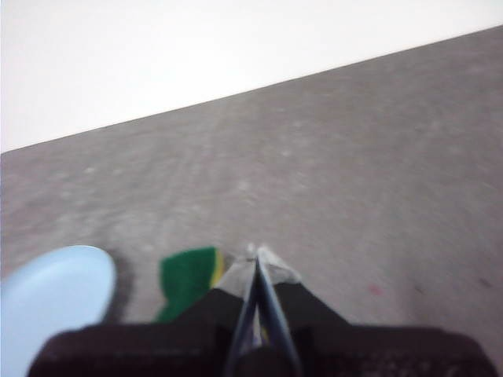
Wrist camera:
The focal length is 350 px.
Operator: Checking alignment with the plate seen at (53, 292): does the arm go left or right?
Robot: left
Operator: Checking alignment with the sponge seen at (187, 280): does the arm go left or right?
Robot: left
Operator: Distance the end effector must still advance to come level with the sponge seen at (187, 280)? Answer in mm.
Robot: about 186 millimeters
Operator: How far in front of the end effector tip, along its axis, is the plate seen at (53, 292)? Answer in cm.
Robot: about 26 centimeters
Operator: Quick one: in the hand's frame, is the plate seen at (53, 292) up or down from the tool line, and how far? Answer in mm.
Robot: down 217 millimeters
